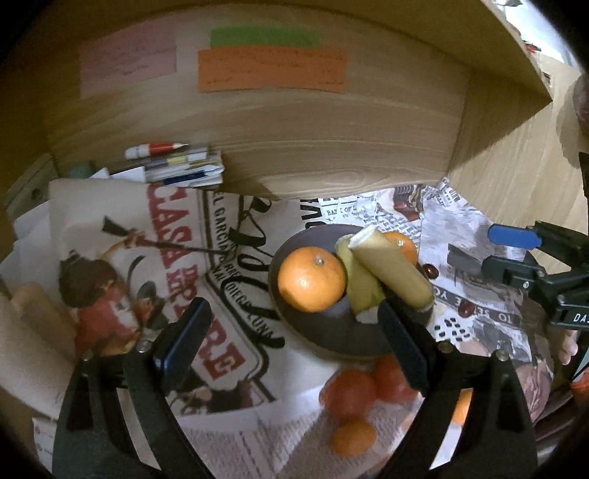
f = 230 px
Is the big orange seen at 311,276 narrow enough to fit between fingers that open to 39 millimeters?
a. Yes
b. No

b. No

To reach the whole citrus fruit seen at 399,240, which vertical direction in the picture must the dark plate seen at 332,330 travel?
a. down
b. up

b. up

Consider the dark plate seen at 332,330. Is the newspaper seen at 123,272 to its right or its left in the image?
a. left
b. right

a. left

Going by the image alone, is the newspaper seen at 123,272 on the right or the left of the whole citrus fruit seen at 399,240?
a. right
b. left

b. left

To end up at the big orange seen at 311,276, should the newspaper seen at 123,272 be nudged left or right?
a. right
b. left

a. right

